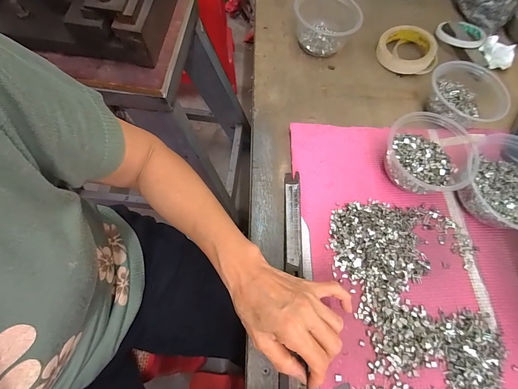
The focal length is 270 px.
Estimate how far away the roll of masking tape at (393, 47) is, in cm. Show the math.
Edges: (375, 50), (437, 50)
Physical span ≈ 11.5 cm
Apparent span = 437 - 375 = 62 px
Depth = focal length * physical span / apparent span = 270 * 11.5 / 62 = 50.1 cm
